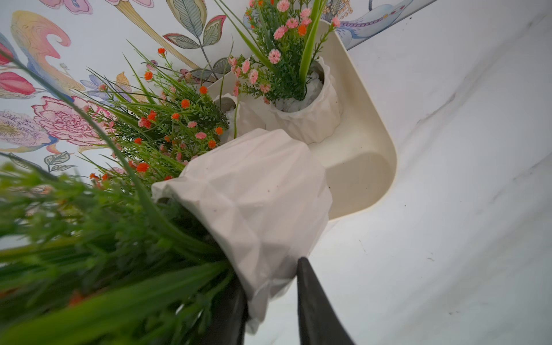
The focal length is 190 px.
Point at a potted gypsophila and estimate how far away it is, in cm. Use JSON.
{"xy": [284, 74], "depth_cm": 19.7}
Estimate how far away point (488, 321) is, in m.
0.176
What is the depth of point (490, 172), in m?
0.198
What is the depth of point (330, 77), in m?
0.229
